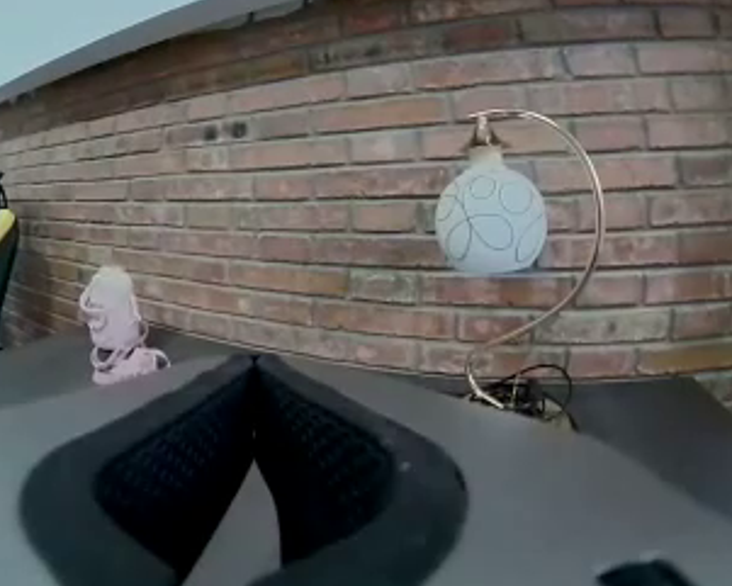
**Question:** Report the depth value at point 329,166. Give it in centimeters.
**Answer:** 61.8 cm

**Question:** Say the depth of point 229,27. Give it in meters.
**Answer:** 0.579 m

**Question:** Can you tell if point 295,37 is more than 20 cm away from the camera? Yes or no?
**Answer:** yes

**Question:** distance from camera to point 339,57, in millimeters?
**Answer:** 561 mm

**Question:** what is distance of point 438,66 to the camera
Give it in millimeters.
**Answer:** 538 mm

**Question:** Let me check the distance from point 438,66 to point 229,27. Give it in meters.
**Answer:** 0.436 m

